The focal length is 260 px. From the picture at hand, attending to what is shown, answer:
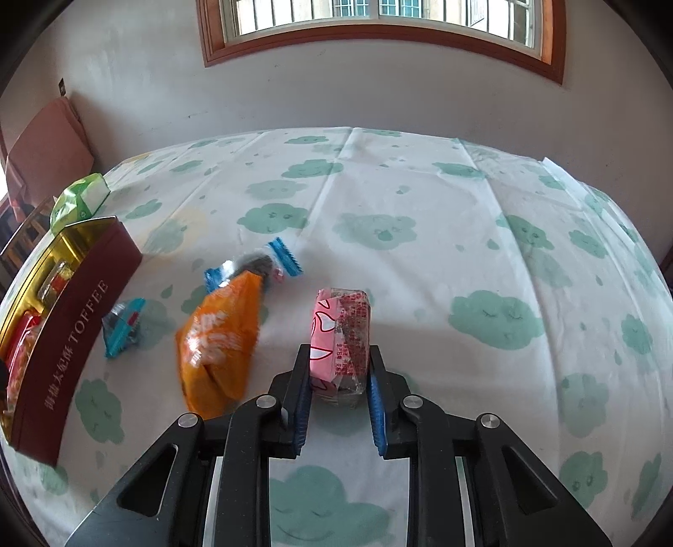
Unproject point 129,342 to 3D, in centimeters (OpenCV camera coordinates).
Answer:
(-14.7, 4.0, 13.6)

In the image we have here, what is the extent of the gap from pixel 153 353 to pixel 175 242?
0.118m

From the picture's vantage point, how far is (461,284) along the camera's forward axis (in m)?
0.162

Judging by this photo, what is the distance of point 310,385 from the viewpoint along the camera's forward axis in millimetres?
99

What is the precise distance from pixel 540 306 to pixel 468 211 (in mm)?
113

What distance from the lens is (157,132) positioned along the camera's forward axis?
3.564ft

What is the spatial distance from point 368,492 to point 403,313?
102mm

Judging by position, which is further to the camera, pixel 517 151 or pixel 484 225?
pixel 517 151

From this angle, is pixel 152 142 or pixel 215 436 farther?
pixel 152 142

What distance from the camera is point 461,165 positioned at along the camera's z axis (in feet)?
0.930

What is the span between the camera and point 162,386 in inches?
4.86

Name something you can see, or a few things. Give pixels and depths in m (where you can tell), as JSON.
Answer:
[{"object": "cloud-print tablecloth", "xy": [463, 235], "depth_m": 0.195}, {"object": "blue-ended candy", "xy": [257, 266]}, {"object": "orange packet", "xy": [218, 338], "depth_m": 0.105}, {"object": "pink snack packet", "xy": [339, 338], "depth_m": 0.104}]

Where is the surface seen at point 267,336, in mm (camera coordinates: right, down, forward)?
(-41, 30, 146)

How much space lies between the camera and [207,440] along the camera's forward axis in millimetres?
62

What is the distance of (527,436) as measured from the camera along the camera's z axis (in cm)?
9.4

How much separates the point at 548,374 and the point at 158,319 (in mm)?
266

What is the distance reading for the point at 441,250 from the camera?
184mm

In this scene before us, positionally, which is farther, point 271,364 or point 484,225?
point 484,225
